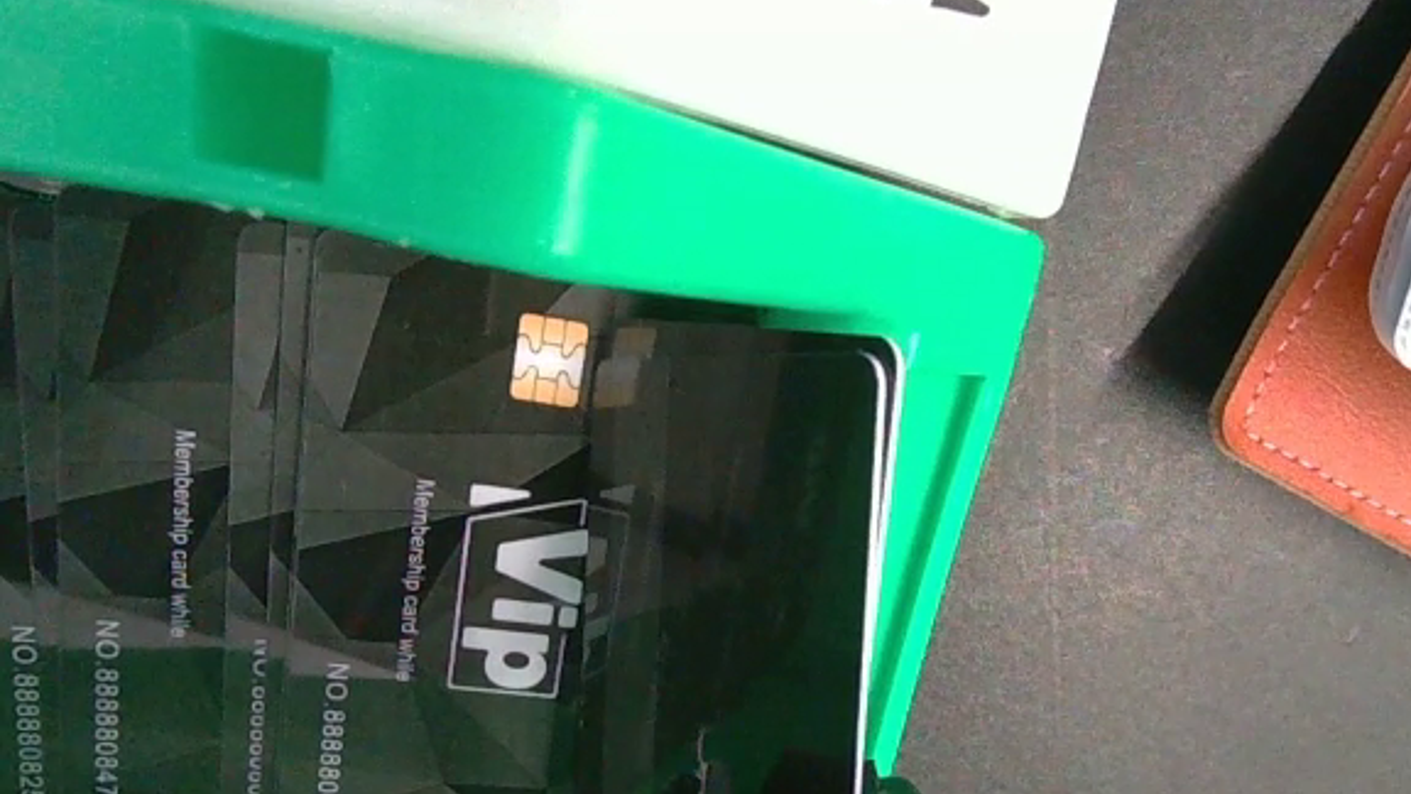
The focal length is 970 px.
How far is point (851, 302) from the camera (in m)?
0.081
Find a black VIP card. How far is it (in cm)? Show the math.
Location: (143, 265)
Endpoints: (61, 509), (225, 516)
Span in the image = sqrt((225 - 61)^2 + (516 - 509)^2) = 164 px
Actual span: about 2.2 cm
Depth = focal length * actual span / span in the image = 970 * 2.2 / 164 = 13.0 cm
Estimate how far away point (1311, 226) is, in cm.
12.3
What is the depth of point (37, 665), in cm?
13.3
